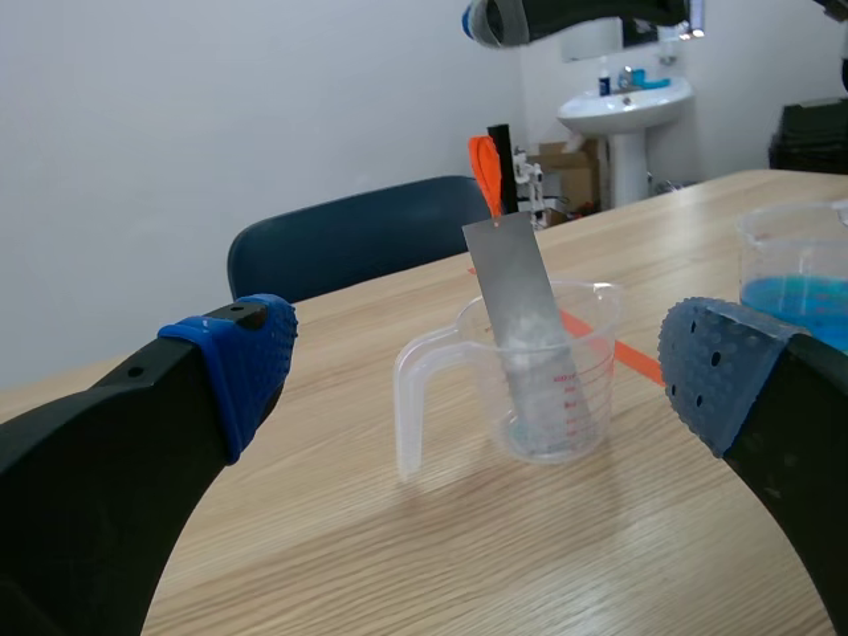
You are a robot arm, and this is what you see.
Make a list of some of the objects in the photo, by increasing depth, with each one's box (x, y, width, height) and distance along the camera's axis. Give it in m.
1. clear plastic measuring cup: [394, 280, 227, 198]; 0.274 m
2. clear plastic measuring cup: [739, 201, 109, 150]; 0.329 m
3. orange tape strip: [469, 268, 196, 119]; 0.385 m
4. dark blue chair: [228, 176, 261, 126]; 0.774 m
5. white pedestal sink: [558, 78, 135, 129]; 2.247 m
6. cardboard box: [527, 140, 73, 72]; 2.580 m

